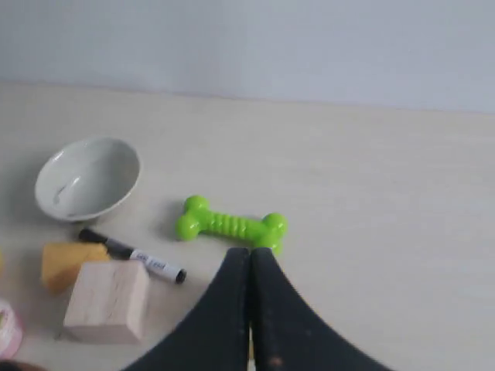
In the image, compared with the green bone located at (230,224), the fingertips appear lower.
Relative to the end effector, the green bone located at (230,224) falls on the left.
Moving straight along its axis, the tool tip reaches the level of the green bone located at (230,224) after 307 millimetres.
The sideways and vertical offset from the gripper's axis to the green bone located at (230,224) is 17 millimetres to the left and 149 millimetres down.
